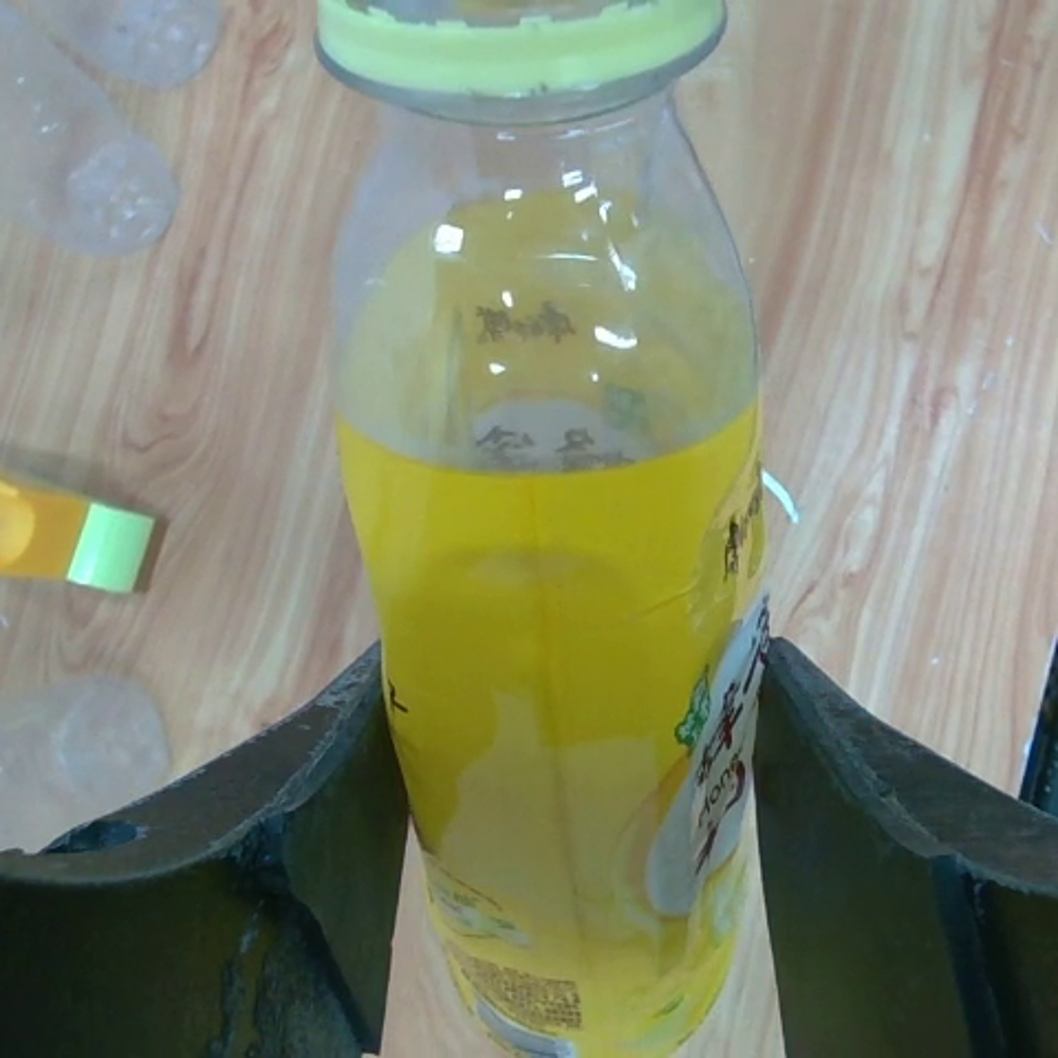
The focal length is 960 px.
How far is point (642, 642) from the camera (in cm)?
10.6
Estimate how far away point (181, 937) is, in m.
0.056
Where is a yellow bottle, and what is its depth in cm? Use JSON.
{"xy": [545, 351], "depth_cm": 9.1}
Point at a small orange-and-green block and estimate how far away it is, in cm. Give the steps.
Position in the image: (14, 527)
Opposite edges: (11, 576), (38, 485)
Size in the image = √((38 - 11)² + (576 - 485)²) = 95 px
Actual size ≈ 3.4 cm
Depth = focal length × actual size / size in the image = 960 × 3.4 / 95 = 34.4 cm
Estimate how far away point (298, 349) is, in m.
0.390
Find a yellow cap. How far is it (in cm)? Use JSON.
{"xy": [532, 56], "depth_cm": 7.7}
